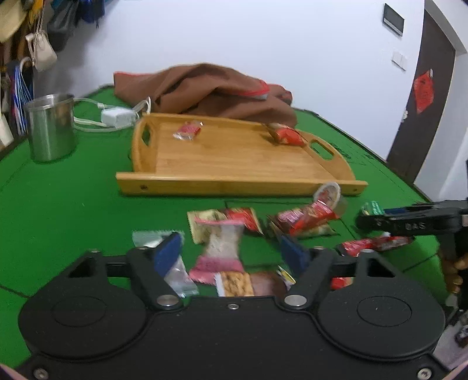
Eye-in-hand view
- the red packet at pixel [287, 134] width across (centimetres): 3.9
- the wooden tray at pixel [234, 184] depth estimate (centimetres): 25.6
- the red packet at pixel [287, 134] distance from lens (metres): 0.435
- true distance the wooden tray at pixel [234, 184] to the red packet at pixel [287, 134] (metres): 0.233
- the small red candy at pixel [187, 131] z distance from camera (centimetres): 38.6
